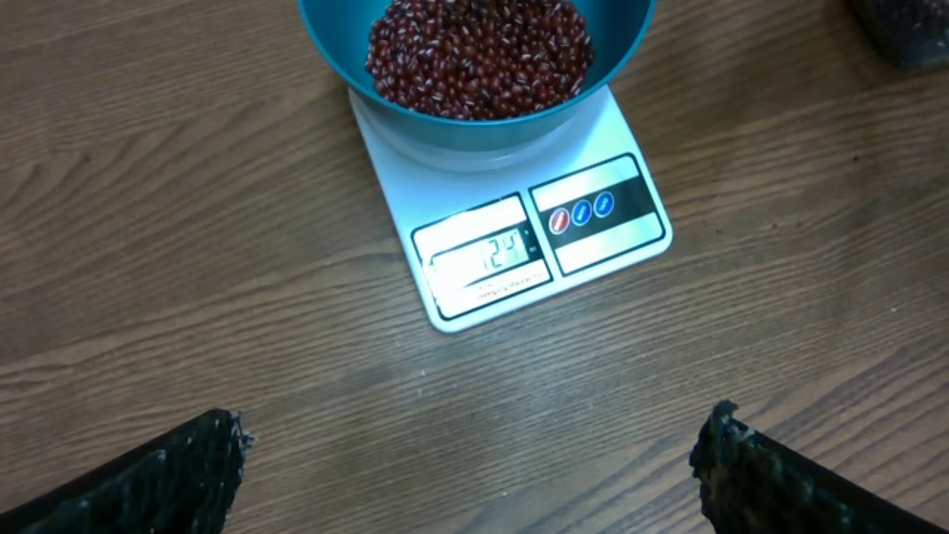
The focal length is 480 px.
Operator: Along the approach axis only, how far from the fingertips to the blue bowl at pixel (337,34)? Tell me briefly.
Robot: 199 mm from the fingertips.
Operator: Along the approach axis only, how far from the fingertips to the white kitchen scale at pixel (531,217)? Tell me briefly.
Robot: 194 mm from the fingertips.
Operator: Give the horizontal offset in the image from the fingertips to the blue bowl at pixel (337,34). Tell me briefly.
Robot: Best guess: 70 mm to the left.
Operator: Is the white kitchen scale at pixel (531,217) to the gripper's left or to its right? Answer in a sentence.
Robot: That's right.
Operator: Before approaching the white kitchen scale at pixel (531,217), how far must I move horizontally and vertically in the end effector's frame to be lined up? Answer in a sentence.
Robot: It's 32 mm to the right and 25 mm down.
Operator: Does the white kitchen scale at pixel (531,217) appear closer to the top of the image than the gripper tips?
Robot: Yes.
